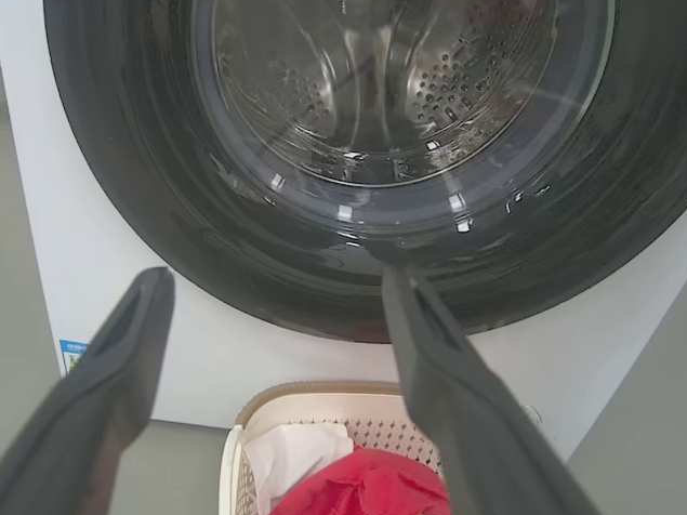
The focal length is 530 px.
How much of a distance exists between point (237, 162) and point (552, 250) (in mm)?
279

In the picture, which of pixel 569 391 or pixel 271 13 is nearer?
pixel 271 13

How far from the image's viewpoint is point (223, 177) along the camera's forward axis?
0.45 m

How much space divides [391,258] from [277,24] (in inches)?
8.81

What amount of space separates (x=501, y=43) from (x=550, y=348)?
0.32m

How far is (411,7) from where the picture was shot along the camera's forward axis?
41.8 centimetres

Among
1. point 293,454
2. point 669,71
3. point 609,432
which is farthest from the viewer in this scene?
point 609,432

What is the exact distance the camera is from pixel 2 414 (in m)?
0.64

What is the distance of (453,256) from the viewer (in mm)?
481

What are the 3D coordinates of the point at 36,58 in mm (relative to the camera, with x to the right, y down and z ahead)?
(-249, -162, 393)

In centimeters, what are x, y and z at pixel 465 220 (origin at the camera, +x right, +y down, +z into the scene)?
(11.0, -3.3, 49.2)

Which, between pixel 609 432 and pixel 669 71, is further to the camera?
pixel 609 432

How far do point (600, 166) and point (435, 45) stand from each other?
16.1 cm

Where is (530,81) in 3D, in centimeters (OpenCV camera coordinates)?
(15.2, -14.3, 44.1)

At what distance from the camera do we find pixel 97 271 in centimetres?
51.2

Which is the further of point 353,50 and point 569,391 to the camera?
point 569,391

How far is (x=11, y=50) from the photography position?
0.39 meters

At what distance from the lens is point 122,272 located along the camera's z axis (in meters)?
0.51

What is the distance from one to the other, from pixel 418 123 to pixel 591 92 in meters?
0.14

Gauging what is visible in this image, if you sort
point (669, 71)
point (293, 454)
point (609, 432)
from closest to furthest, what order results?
point (669, 71), point (293, 454), point (609, 432)

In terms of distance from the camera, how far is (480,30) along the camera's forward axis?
426mm

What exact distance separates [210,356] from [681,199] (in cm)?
46.0

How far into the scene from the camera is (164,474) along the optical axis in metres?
0.62
